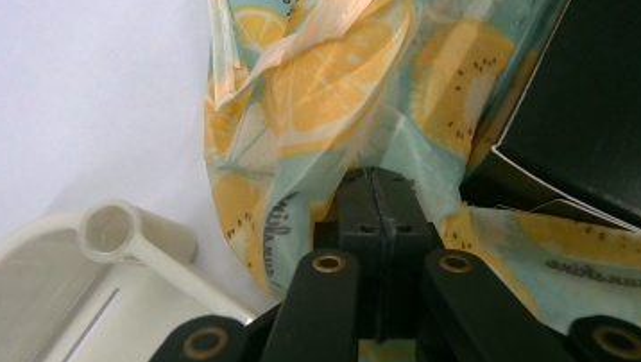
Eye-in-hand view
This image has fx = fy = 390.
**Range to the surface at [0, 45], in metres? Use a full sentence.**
The surface at [0, 45] appears at a camera distance of 0.171 metres.

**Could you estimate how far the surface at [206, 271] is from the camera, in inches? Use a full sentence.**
From the lens, the surface at [206, 271] is about 5.3 inches away.

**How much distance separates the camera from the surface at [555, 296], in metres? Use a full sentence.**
The estimated depth of the surface at [555, 296] from the camera is 0.089 metres.

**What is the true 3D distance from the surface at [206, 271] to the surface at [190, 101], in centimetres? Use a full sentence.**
The distance of the surface at [206, 271] from the surface at [190, 101] is about 6.6 centimetres.

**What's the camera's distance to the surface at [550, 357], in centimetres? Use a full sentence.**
The surface at [550, 357] lies at roughly 5.0 centimetres from the camera.

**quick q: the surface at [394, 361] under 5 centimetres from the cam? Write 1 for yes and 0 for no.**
0

